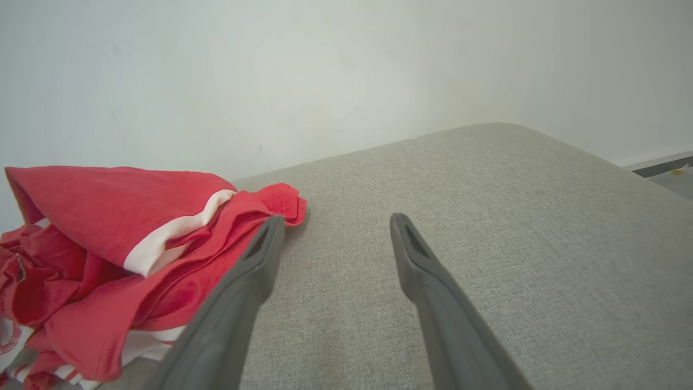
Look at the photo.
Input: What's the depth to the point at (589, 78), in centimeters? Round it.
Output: 55 cm.
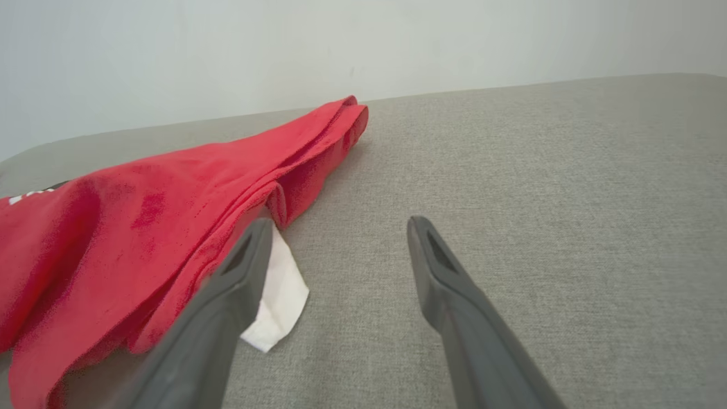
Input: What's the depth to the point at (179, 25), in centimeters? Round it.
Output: 57 cm.
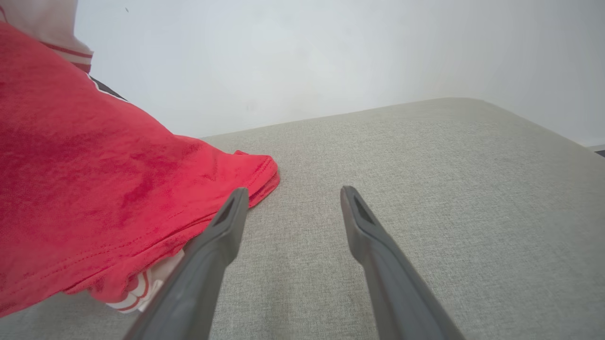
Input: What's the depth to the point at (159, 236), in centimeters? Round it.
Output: 17 cm.
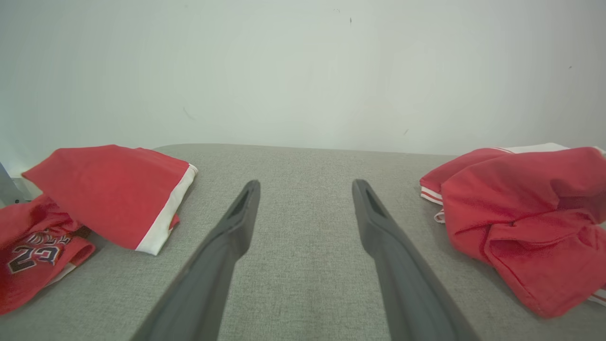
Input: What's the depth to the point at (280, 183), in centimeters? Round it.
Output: 34 cm.
